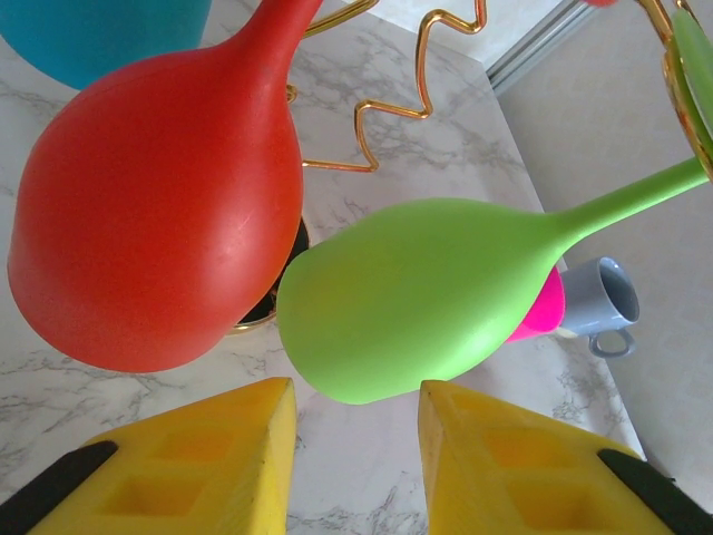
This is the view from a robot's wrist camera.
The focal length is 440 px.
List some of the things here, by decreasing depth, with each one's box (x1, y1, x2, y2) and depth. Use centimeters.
blue-gray mug: [557, 256, 639, 358]; 51.3 cm
pink cup: [506, 268, 565, 343]; 29.2 cm
blue cup: [0, 0, 211, 89]; 16.8 cm

